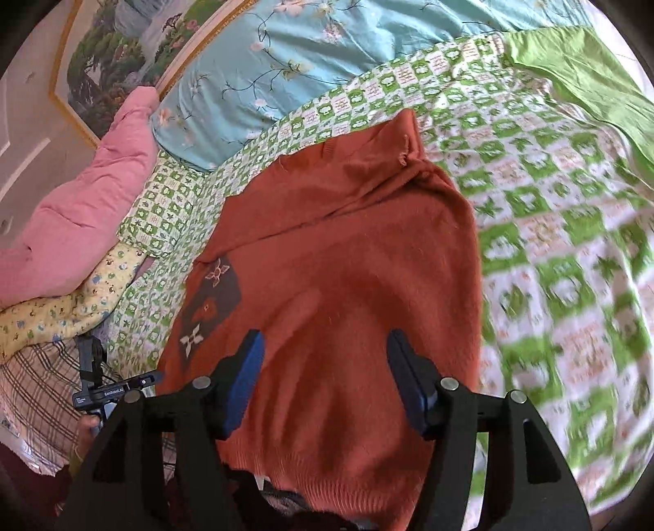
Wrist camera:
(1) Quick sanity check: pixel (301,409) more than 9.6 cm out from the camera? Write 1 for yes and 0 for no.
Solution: 1
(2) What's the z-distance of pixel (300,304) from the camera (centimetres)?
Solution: Approx. 24.6 cm.
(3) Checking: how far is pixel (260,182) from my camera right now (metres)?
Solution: Approx. 0.521 m.
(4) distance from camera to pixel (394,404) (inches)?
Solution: Approx. 5.5 in.
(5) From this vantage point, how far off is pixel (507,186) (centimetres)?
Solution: Approx. 17.9 cm.
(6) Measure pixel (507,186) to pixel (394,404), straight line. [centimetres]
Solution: Approx. 21.1 cm.
